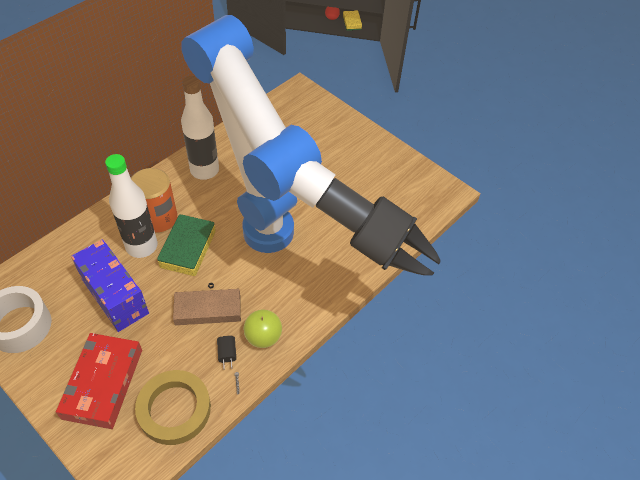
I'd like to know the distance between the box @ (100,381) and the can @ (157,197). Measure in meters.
0.335 m
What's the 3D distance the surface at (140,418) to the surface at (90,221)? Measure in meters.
0.434 m
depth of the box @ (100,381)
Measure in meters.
1.032 m
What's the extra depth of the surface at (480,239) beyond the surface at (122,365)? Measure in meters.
1.262 m
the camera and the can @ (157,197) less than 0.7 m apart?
no
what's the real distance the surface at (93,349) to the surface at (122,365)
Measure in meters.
0.059 m
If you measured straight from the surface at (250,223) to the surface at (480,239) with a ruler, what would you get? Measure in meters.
1.321 m
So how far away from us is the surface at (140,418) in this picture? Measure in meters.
1.010 m
